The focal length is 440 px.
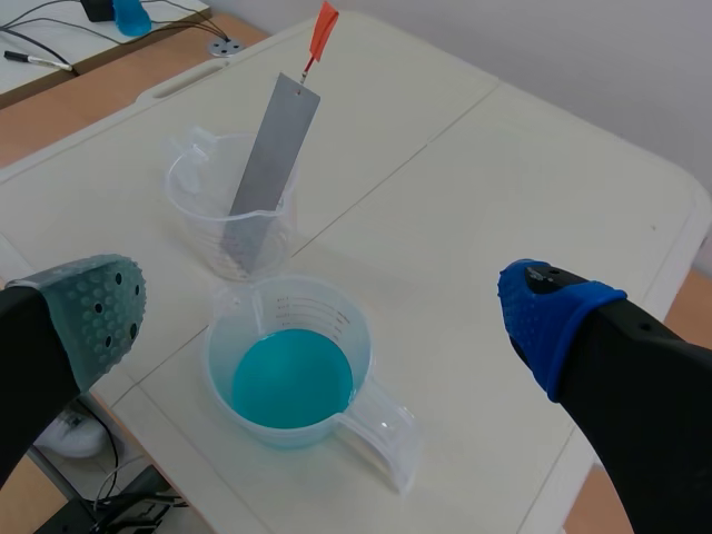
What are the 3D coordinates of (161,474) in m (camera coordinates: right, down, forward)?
(-0.135, 0.142, 0.290)

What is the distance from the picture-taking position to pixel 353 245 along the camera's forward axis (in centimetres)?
38.6

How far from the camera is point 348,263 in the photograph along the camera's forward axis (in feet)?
1.23

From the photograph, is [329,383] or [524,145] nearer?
[329,383]

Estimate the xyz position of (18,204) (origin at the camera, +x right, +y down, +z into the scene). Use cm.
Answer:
(-30.6, -5.4, 38.3)

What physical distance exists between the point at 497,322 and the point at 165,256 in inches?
11.10

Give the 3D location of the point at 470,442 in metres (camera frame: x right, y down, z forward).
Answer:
(0.075, 0.123, 0.300)

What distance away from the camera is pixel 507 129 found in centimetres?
48.7

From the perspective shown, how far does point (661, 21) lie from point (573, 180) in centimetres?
24.8

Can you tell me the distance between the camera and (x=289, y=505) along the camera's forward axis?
270 millimetres

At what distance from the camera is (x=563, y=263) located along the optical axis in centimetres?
39.0

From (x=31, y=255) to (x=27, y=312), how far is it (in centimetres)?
35.1

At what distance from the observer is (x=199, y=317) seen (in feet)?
1.11

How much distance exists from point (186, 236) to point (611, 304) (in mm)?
359

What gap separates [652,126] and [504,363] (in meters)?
0.46

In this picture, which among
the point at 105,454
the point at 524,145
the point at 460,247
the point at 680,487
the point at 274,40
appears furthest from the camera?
the point at 105,454

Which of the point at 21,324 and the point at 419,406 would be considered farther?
the point at 419,406

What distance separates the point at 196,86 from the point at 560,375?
51.7 centimetres

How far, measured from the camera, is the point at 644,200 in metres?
0.44

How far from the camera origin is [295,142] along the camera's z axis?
1.004 feet

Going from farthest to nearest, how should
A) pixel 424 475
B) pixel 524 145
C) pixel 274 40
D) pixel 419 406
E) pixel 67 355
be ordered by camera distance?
pixel 274 40 → pixel 524 145 → pixel 419 406 → pixel 424 475 → pixel 67 355

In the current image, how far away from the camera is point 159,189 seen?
1.334 ft

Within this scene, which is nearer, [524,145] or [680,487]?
[680,487]
